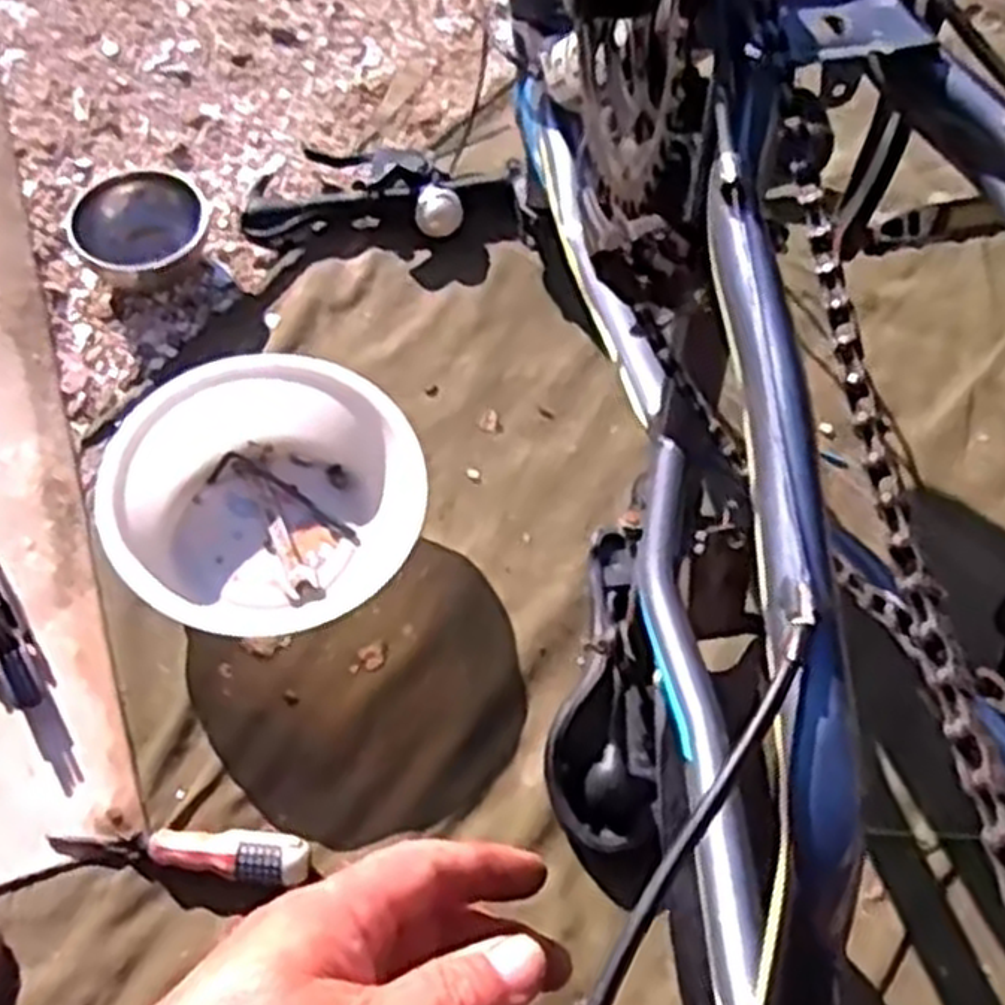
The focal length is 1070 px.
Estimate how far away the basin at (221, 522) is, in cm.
88.8
